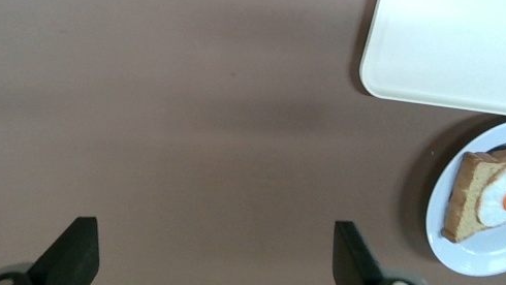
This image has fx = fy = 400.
Aligning the TCP with the slice requires a shift to the right.
Along the gripper's pointing direction, the slice lies ahead of the fingertips by 29.3cm.
